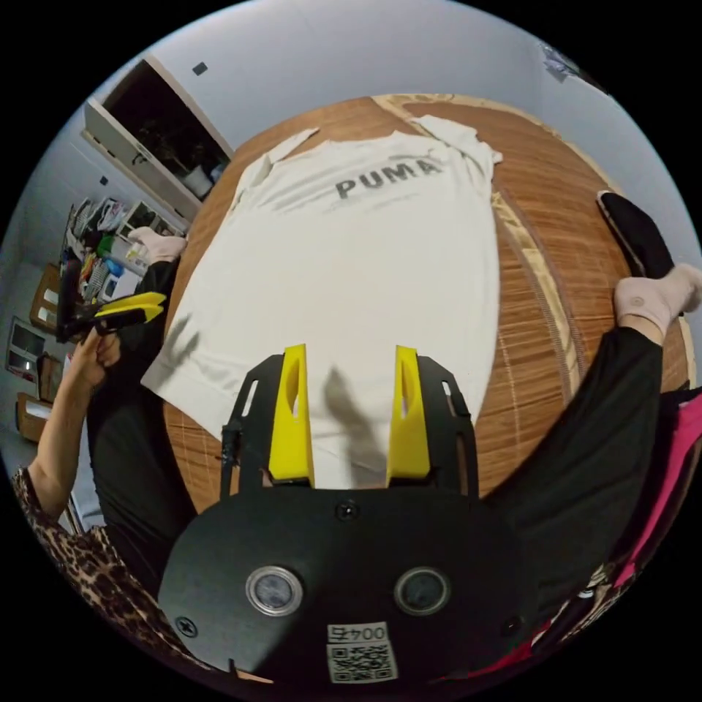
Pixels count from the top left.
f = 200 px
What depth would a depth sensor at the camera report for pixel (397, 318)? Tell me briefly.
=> The depth of pixel (397, 318) is 24.0 centimeters.
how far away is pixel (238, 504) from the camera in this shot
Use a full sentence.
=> The distance between the camera and pixel (238, 504) comes out to 4.4 centimeters.
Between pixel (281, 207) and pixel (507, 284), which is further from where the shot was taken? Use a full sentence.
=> Of the two, pixel (507, 284) and pixel (281, 207), the farther is pixel (281, 207).
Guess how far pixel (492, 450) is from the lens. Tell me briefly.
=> The photo places pixel (492, 450) at a depth of 17.9 centimeters.
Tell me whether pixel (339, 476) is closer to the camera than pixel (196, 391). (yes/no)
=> Yes
